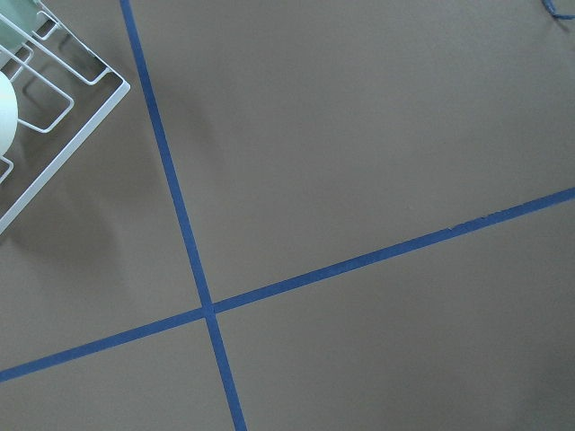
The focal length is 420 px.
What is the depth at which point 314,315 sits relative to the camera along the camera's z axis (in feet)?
1.239

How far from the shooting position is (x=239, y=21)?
0.425 meters

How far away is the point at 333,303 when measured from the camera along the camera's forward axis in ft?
1.240

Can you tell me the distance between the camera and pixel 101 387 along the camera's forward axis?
38.3cm

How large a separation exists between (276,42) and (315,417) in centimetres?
35.7

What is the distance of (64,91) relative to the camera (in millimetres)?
423

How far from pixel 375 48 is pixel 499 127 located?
0.463 feet

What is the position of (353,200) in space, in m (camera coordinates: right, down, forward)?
(0.061, -0.016, 0.390)

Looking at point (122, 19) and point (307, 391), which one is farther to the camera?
point (122, 19)

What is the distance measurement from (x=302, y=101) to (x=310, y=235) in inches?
5.18

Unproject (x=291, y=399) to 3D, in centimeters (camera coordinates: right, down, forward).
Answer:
(0.3, 16.0, 36.9)

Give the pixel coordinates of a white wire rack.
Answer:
(56, 118)

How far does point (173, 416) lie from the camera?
1.229ft

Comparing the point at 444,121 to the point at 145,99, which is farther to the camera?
the point at 145,99

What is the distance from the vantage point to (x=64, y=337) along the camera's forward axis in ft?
1.287

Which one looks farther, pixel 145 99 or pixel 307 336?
pixel 145 99

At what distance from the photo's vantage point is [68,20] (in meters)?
0.439

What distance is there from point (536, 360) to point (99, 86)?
481 millimetres
